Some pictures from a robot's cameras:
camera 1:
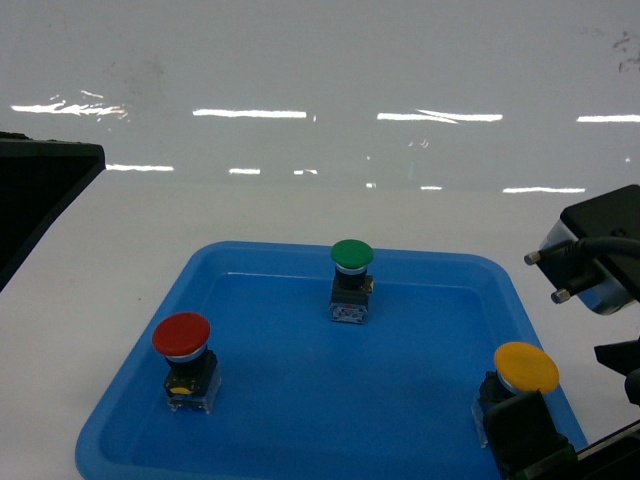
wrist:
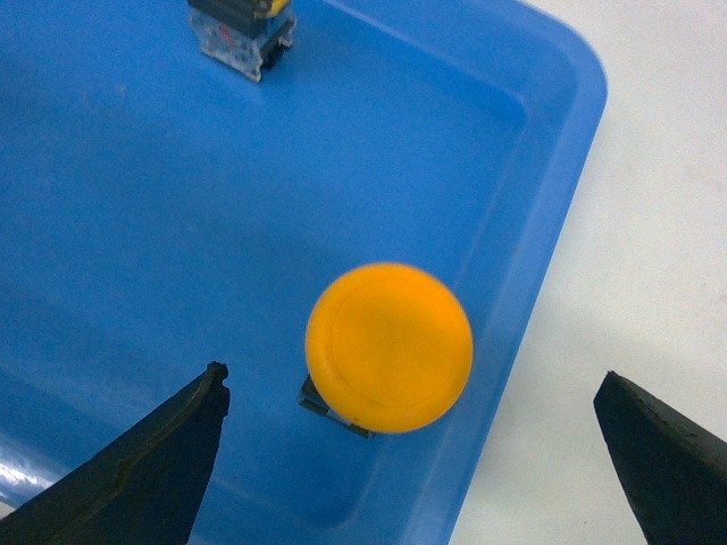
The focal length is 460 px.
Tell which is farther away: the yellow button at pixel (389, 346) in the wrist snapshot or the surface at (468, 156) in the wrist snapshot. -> Comparing how far the yellow button at pixel (389, 346) in the wrist snapshot and the surface at (468, 156) in the wrist snapshot are from the camera, the farther is the surface at (468, 156) in the wrist snapshot.
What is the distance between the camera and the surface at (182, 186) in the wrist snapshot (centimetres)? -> The distance from the camera to the surface at (182, 186) in the wrist snapshot comes out to 18.5 cm.
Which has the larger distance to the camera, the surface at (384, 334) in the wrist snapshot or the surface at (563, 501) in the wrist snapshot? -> Of the surface at (384, 334) in the wrist snapshot and the surface at (563, 501) in the wrist snapshot, the more distant from the viewpoint is the surface at (563, 501) in the wrist snapshot.
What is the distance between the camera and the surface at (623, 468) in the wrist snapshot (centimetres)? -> As far as I can tell, the surface at (623, 468) in the wrist snapshot is 9.2 cm from the camera.
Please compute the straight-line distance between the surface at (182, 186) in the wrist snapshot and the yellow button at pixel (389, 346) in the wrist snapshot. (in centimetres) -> The yellow button at pixel (389, 346) in the wrist snapshot lies at a distance from the surface at (182, 186) in the wrist snapshot of about 12.9 cm.
